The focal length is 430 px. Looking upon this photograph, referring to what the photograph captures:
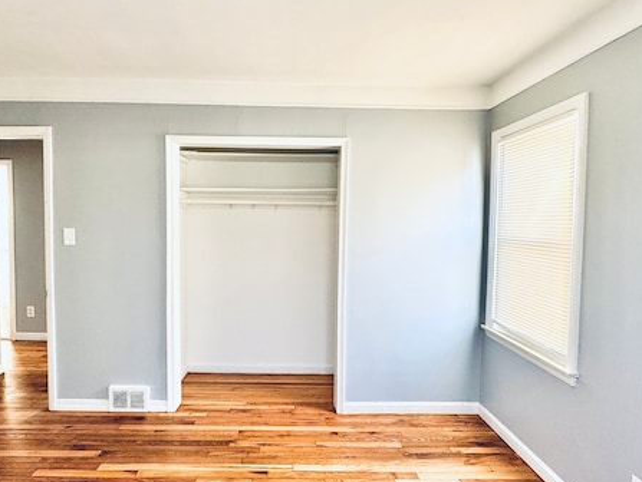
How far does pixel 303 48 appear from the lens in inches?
93.7

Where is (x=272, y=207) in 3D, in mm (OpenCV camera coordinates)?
(-463, -313, 3916)

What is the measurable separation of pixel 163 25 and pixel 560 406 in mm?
2833

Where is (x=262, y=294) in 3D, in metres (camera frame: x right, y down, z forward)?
(-0.56, 0.50, 3.96)

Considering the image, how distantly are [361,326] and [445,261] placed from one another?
2.54ft

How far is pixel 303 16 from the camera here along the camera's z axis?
200cm

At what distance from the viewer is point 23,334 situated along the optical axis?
189 inches

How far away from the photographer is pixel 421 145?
3115 millimetres

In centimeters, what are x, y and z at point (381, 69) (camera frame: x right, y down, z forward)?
(37, -109, 273)

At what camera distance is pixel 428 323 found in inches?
126

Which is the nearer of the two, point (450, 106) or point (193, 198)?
point (450, 106)

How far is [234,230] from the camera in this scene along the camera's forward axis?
12.8ft

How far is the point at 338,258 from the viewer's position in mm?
3146

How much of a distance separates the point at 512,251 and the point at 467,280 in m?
0.43

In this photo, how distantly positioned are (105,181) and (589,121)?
292 cm

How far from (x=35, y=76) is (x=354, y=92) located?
220cm

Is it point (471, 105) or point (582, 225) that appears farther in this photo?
point (471, 105)

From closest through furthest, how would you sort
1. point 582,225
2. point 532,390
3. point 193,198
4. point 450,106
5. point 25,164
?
1. point 582,225
2. point 532,390
3. point 450,106
4. point 193,198
5. point 25,164

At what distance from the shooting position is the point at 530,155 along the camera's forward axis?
104 inches

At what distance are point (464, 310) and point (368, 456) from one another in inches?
49.3

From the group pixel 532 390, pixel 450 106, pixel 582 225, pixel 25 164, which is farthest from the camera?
pixel 25 164

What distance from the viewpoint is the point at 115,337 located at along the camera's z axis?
9.83ft

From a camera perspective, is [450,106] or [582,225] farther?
[450,106]
